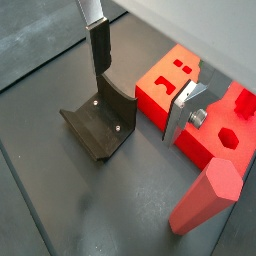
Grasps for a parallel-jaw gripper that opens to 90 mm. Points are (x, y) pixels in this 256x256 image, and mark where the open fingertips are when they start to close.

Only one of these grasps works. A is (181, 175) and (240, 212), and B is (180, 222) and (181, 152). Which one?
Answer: A

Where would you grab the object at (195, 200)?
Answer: [[191, 165], [230, 224]]

